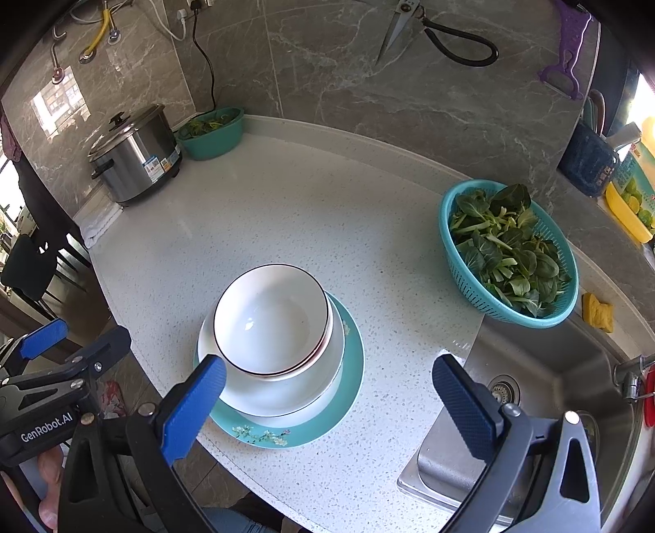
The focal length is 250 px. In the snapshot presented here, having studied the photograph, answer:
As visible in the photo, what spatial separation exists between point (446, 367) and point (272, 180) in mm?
439

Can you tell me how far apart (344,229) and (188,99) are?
0.729m

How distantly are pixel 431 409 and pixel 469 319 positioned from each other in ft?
0.400

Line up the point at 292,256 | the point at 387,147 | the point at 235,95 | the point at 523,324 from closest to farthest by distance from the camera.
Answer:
the point at 523,324 < the point at 292,256 < the point at 387,147 < the point at 235,95

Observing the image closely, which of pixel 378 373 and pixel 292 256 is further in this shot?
pixel 292 256

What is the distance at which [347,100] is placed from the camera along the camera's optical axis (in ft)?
1.278

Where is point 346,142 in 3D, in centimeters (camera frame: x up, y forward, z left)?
(27.6, 45.1, -3.7)

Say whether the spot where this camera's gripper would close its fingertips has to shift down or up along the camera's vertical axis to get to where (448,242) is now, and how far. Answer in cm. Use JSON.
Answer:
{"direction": "up", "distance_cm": 8.0}

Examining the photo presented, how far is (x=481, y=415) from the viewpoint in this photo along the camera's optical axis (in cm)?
6.2

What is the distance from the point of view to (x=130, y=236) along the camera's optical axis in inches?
15.88

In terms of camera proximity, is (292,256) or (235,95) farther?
(235,95)

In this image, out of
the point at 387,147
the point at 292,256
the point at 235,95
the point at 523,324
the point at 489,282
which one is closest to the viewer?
the point at 523,324

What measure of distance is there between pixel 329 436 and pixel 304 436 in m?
0.038

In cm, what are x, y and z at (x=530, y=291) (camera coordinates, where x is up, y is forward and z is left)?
(-1.4, 23.2, -24.7)

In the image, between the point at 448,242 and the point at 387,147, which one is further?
the point at 387,147

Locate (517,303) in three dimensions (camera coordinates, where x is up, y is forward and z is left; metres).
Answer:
(-0.027, 0.236, -0.226)

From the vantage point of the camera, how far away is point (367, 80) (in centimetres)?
33.3

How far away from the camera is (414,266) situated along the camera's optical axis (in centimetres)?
31.5

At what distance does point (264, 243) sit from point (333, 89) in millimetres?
331

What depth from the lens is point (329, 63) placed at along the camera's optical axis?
1.098 ft

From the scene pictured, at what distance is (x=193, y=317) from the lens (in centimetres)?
29.4

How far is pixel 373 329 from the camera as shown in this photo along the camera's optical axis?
11.19 inches

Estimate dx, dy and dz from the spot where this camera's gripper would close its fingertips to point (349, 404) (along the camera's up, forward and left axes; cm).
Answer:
(-9.1, 10.8, -2.1)

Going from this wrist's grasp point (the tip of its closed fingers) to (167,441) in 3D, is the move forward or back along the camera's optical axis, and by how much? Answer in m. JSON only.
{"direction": "back", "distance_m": 0.075}

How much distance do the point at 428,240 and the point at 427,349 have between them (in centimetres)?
15.5

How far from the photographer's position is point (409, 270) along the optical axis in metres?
0.313

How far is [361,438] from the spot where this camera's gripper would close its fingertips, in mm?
180
